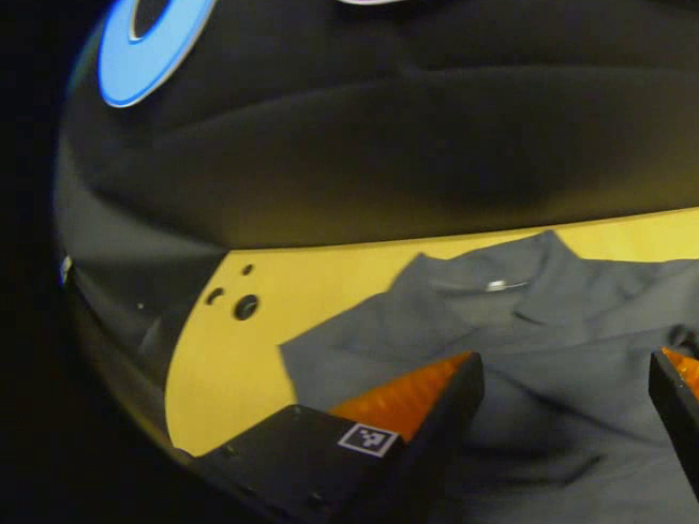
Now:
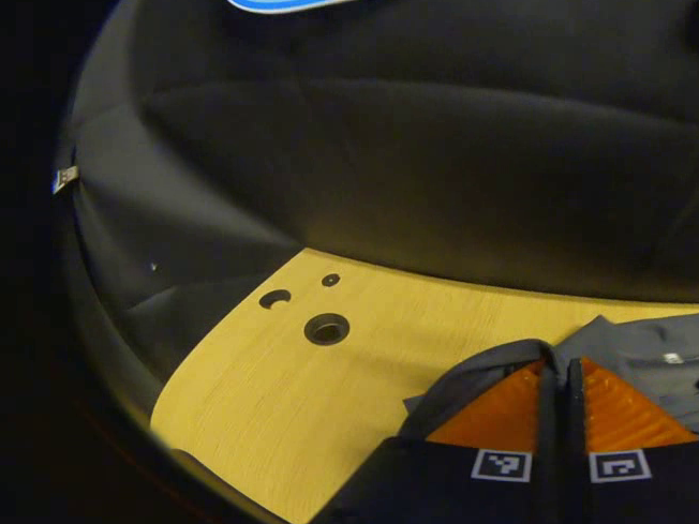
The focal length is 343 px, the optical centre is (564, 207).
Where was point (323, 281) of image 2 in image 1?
[242, 272]
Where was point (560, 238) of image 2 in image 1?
[355, 195]
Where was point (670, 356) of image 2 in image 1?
[495, 283]
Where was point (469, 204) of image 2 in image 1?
[286, 186]
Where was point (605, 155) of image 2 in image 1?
[335, 125]
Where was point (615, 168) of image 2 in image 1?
[348, 132]
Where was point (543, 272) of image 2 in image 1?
[368, 226]
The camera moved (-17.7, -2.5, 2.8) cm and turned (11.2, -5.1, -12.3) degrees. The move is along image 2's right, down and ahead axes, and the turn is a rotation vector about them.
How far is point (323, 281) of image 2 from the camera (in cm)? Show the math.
Same point in image 1: (242, 272)
Lens distortion: too large to triangulate
Depth: about 34.4 cm
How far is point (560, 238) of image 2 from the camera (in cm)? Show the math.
Same point in image 1: (355, 195)
Lens distortion: too large to triangulate
Depth: about 28.9 cm
